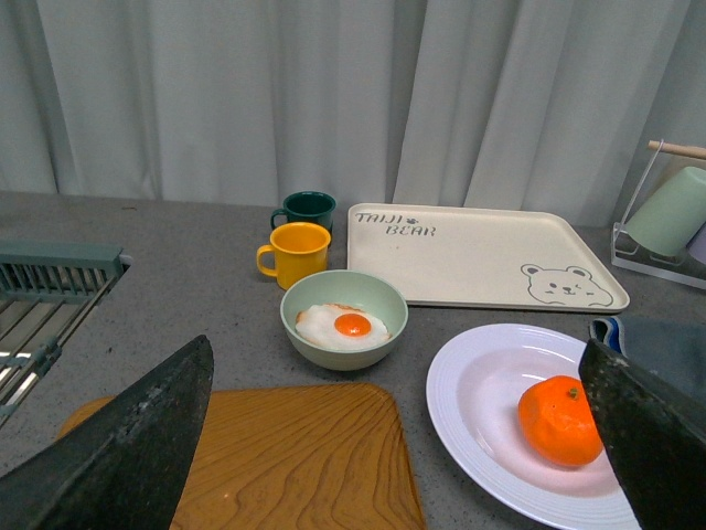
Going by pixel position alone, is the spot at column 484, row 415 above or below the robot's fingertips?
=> In the camera image, the spot at column 484, row 415 is below the robot's fingertips.
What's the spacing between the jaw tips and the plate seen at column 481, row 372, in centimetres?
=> The plate seen at column 481, row 372 is located 38 centimetres from the end effector's fingertips.
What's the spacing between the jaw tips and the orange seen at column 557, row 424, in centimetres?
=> The orange seen at column 557, row 424 is located 32 centimetres from the end effector's fingertips.
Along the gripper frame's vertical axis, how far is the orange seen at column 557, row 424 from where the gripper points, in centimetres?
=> In gripper coordinates, the vertical correction needed to align with the orange seen at column 557, row 424 is 22 centimetres down.
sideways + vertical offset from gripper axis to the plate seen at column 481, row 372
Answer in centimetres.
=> To center the plate seen at column 481, row 372 on the tool axis, the gripper moves 12 centimetres right and 25 centimetres down.
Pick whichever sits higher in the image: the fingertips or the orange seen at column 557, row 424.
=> In the image, the fingertips appear higher than the orange seen at column 557, row 424.
